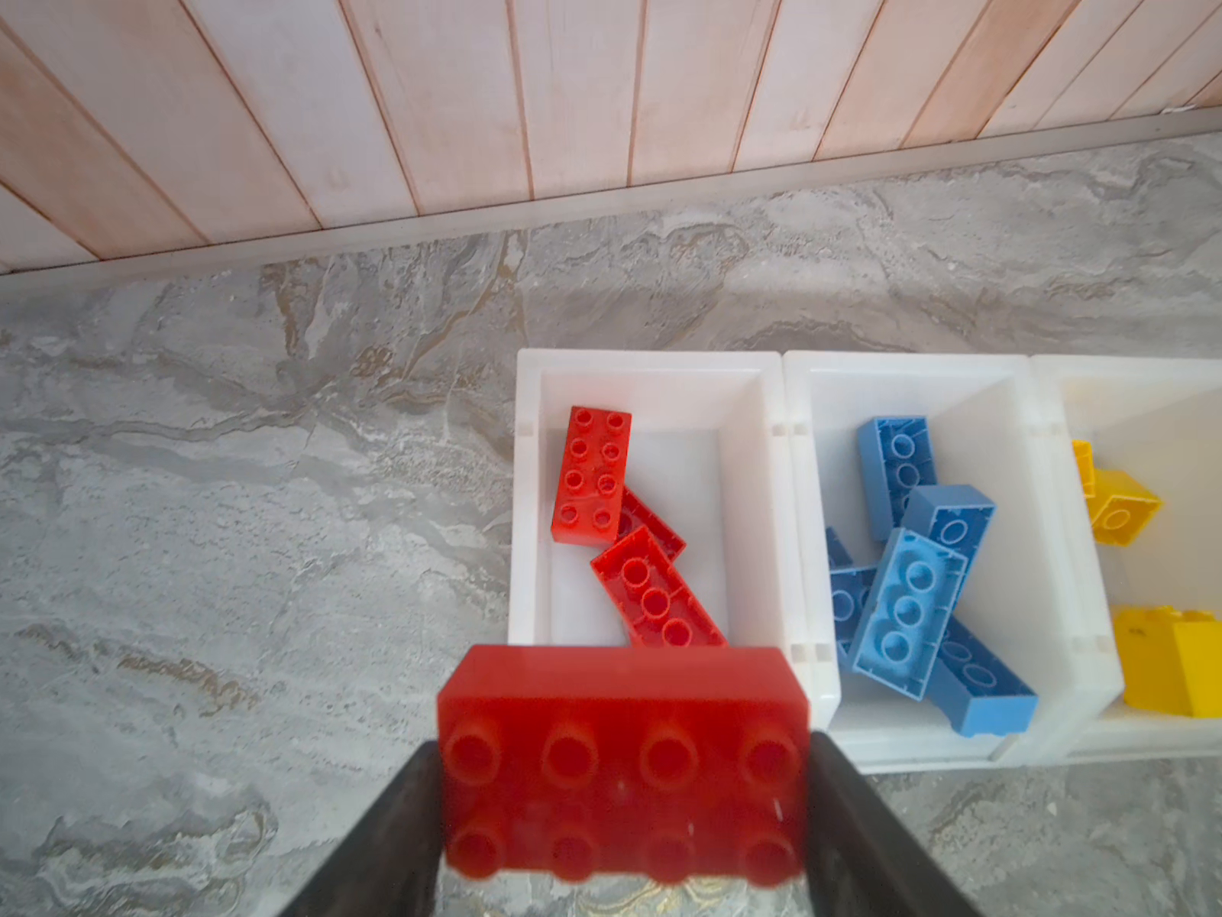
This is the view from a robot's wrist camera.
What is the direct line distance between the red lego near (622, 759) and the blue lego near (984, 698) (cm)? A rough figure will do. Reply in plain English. Straight-line distance, the red lego near (622, 759) to the blue lego near (984, 698): 21 cm.
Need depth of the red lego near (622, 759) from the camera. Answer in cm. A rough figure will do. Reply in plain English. Along the camera's viewing axis, the red lego near (622, 759) is 9 cm out.
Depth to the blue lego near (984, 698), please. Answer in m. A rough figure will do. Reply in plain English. In camera coordinates, the blue lego near (984, 698) has a depth of 0.22 m.
